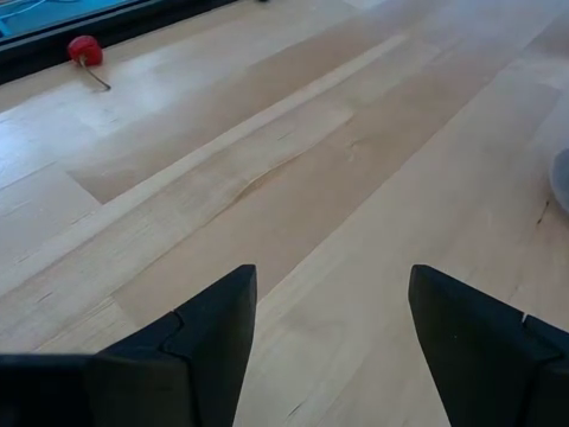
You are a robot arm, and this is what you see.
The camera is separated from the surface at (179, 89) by 273 millimetres.
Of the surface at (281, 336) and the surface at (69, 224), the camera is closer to the surface at (281, 336).
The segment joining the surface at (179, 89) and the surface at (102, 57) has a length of 71 millimetres.
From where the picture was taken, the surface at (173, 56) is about 306 millimetres away.
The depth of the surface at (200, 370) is 64 millimetres.
